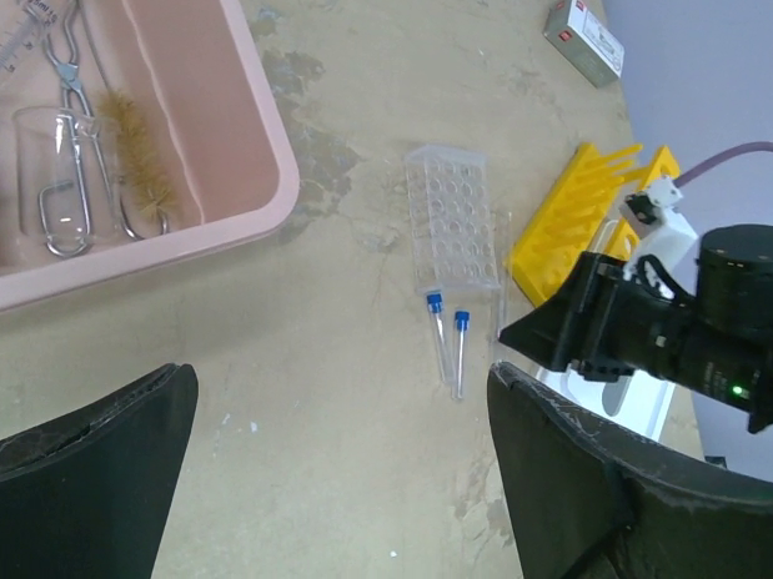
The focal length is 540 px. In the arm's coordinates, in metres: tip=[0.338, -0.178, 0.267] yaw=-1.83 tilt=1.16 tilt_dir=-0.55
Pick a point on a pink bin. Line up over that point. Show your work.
Pink bin: pixel (170, 30)
Going straight down, the gripper lands at: (144, 396)
Error right in the image ≈ -0.025 m, after correcting for the viewing angle (in raw pixels, the point is right of the landing spot)
Error up in the image ≈ 0.211 m
Image right, in the arm's axes = (cos(yaw), sin(yaw)) = (cos(-1.83), sin(-1.83)) = (-0.256, -0.967)
Image up, in the arm's axes = (-sin(yaw), cos(yaw)) = (0.967, -0.256)
Move = error right × image right + error up × image up = -0.025 × (-0.256, -0.967) + 0.211 × (0.967, -0.256) = (0.210, -0.030) m
New position = tip + move = (0.338, -0.178) + (0.210, -0.030) = (0.548, -0.208) m
Distance to move = √(0.210² + (-0.030)²) = 0.212 m
Lined up to begin with (within 0.02 m)? 0.212 ≥ 0.02, so no
